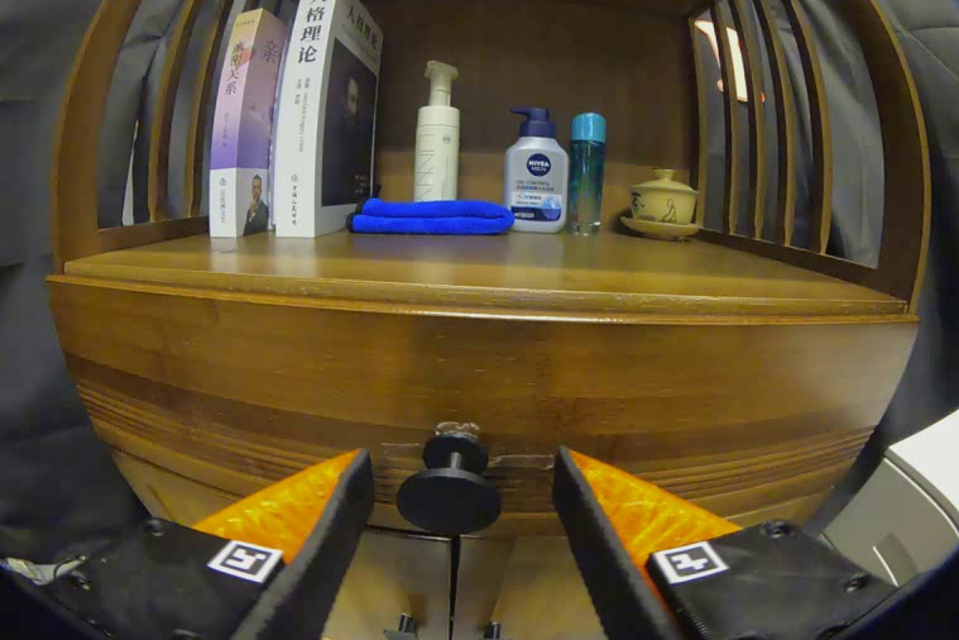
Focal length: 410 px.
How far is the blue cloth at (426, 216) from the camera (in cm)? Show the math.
Actual size ≈ 13.5 cm
Endpoints: (354, 215), (513, 218)
Apparent size = √((513 − 354)² + (218 − 215)²) = 159 px
Distance = focal length × actual size ÷ apparent size = 410 × 13.5 ÷ 159 = 34.8 cm
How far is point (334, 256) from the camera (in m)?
0.219
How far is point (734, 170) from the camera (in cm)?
36.7
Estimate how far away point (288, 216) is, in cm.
29.6
